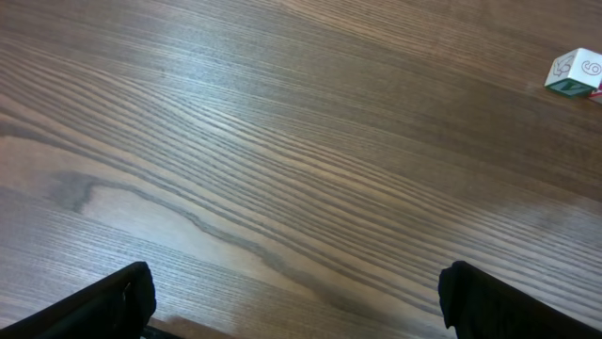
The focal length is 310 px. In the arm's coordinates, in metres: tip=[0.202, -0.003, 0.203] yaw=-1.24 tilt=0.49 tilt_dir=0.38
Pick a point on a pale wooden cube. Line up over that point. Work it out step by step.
Pale wooden cube: at (574, 79)
Spot straight below the gripper: (307, 211)
Gap right in the image: about 0.245 m
Gap up in the image: about 0.126 m
Image right, in the arm's axes = (cos(yaw), sin(yaw)) = (cos(-1.24), sin(-1.24)) = (0.325, -0.946)
Image up, in the arm's axes = (-sin(yaw), cos(yaw)) = (0.946, 0.325)
Move = gap right * image right + gap up * image up = 0.245 * (0.325, -0.946) + 0.126 * (0.946, 0.325) = (0.199, -0.191) m
Goal = tip + move = (0.202, -0.003) + (0.199, -0.191) = (0.401, -0.194) m
Length of the move = sqrt(0.199^2 + (-0.191)^2) = 0.276 m
Lined up before the move (within 0.02 m)? 0.276 >= 0.02, so no
